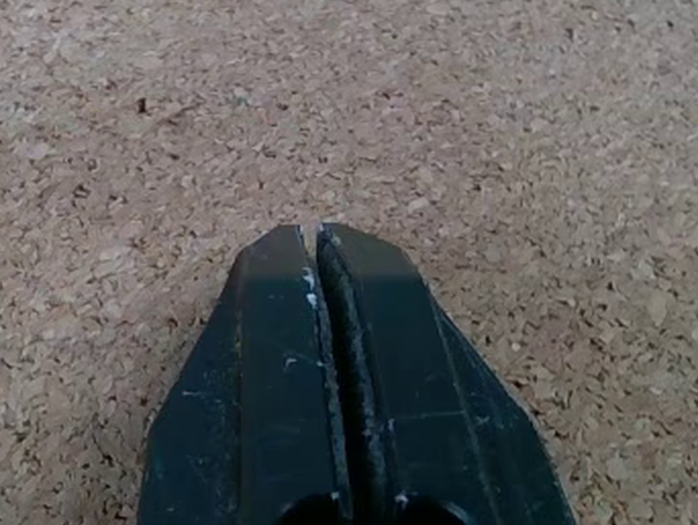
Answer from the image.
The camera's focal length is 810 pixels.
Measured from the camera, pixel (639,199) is 12 cm away.
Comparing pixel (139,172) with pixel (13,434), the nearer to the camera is pixel (13,434).
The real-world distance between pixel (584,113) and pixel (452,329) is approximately 7 cm.
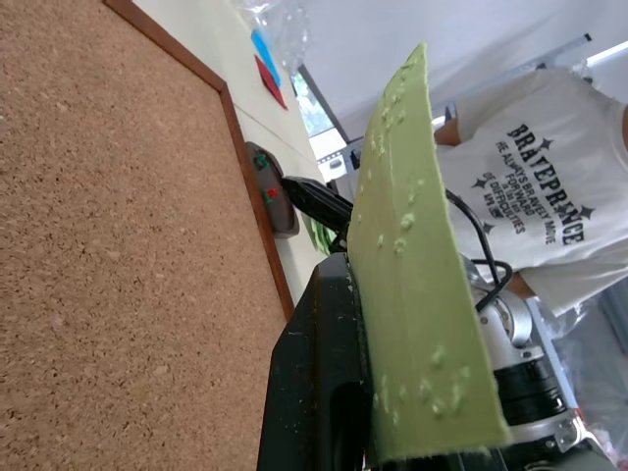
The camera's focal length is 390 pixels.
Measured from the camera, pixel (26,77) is 14 cm away.
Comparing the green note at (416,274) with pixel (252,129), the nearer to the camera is the green note at (416,274).
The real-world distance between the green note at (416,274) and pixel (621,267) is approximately 100 cm.
